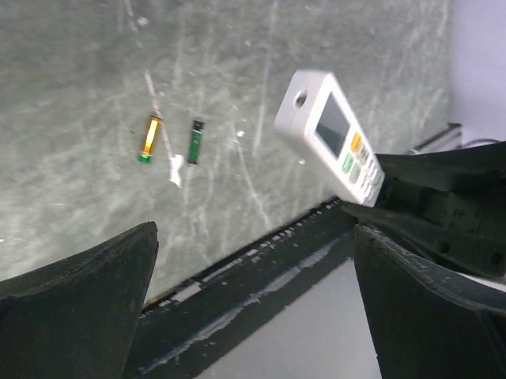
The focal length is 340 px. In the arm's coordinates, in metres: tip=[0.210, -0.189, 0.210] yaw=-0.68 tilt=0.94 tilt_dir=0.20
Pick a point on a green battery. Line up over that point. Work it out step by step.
Green battery: pixel (197, 128)
Going straight down, the gripper lands at: (111, 173)
Gap right in the picture ~ 0.081 m
Gap up in the picture ~ 0.038 m
Picture right, in the arm's axes = (cos(yaw), sin(yaw)) = (cos(-0.68), sin(-0.68)) = (0.778, -0.629)
Picture up, in the arm's axes = (-sin(yaw), cos(yaw)) = (0.629, 0.778)
Move = gap right * picture right + gap up * picture up = 0.081 * (0.778, -0.629) + 0.038 * (0.629, 0.778) = (0.087, -0.021) m
Goal = tip + move = (0.210, -0.189) + (0.087, -0.021) = (0.297, -0.210) m
Length of the move = sqrt(0.087**2 + (-0.021)**2) = 0.089 m
Lined up to begin with (within 0.02 m)? 0.089 >= 0.02, so no
